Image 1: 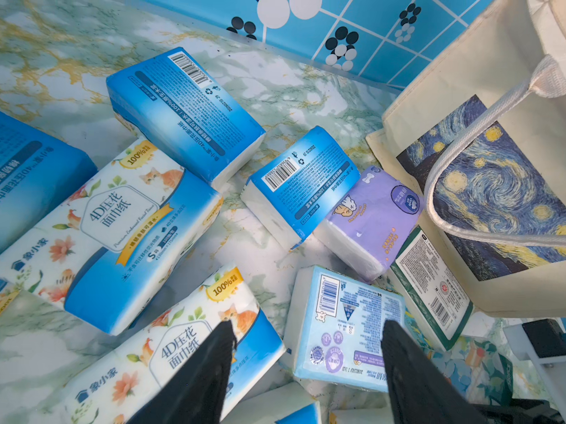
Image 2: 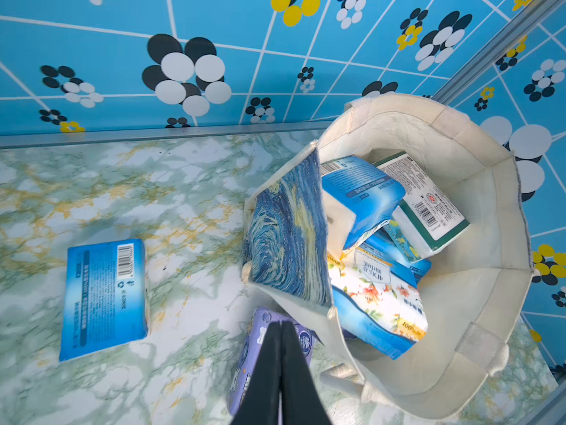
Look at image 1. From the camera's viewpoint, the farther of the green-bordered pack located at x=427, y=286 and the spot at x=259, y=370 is the green-bordered pack located at x=427, y=286.
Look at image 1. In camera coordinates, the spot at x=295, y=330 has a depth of 10.3 in.
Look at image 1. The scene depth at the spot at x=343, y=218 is 11.7 in.
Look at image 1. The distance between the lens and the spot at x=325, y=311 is 10.1 in.
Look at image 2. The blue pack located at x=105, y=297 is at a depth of 12.5 in.
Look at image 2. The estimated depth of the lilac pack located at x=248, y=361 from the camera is 2.9 in.
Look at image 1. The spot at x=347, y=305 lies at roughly 10.6 in from the camera.
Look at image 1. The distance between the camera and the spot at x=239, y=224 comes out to 12.2 in.
